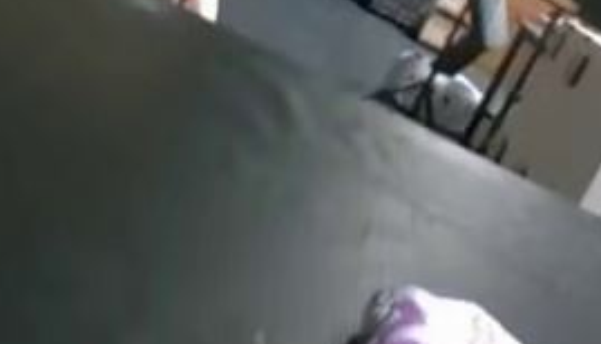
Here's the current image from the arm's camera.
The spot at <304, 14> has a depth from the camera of 492.4 cm.
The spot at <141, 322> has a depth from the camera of 24.8 cm.
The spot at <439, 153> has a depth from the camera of 56.3 cm.
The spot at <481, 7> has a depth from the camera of 364.3 cm.
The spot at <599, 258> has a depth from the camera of 51.1 cm.
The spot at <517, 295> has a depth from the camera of 39.7 cm.
